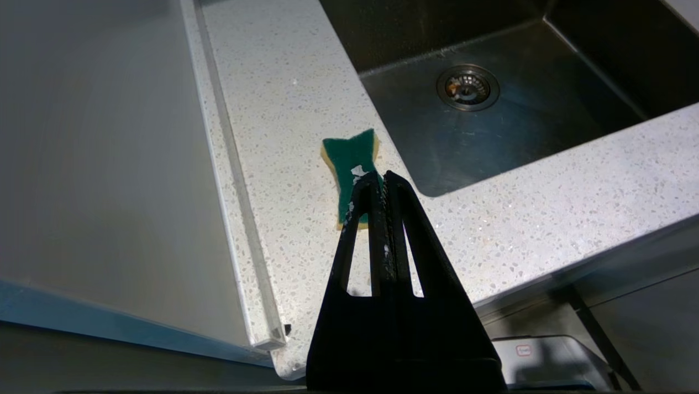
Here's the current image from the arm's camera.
The distance between the lens and the surface at (227, 174) is 30.4 cm.
Between the surface at (579, 21) and the surface at (337, 86), the one closer to the camera is the surface at (337, 86).
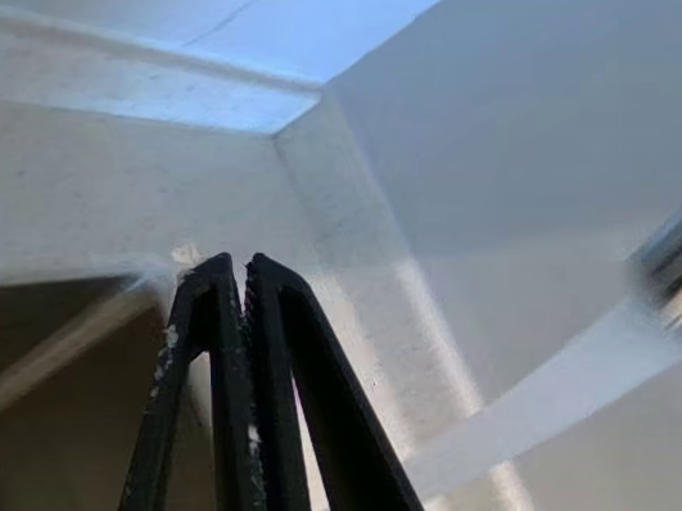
The distance between the lens and the surface at (678, 51) is 48.0 cm.
Between the surface at (209, 116) and the surface at (154, 31), the one closer to the camera is the surface at (154, 31).
